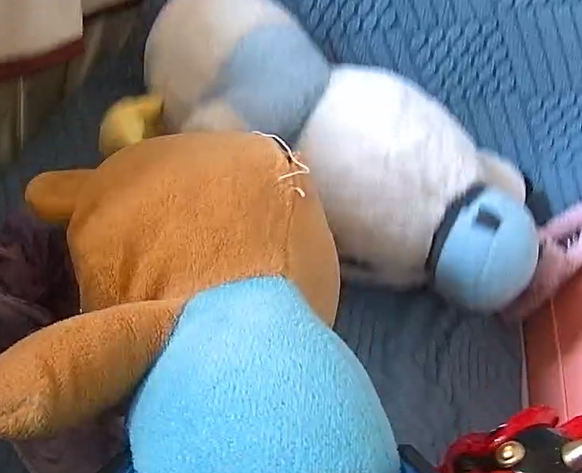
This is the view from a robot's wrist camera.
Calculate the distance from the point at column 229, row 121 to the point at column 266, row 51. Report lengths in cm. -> roughly 4.5 centimeters
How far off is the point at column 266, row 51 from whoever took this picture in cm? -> roughly 31.6 centimeters
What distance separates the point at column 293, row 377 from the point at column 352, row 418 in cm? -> roughly 1.6 centimeters
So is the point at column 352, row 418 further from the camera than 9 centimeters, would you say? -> yes
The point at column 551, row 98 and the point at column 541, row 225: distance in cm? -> roughly 9.9 centimeters
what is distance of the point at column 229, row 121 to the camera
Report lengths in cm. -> roughly 31.0 centimeters
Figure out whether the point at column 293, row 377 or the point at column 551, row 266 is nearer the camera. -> the point at column 293, row 377
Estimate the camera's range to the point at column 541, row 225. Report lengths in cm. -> roughly 42.8 centimeters
